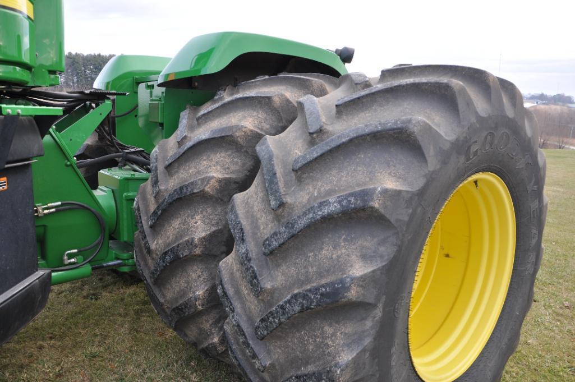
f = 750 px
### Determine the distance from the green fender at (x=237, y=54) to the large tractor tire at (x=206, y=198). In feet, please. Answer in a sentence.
Taking depth into account, the green fender at (x=237, y=54) and the large tractor tire at (x=206, y=198) are 3.4ft apart.

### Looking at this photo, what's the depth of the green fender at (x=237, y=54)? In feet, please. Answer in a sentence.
The camera is separated from the green fender at (x=237, y=54) by 15.4ft.

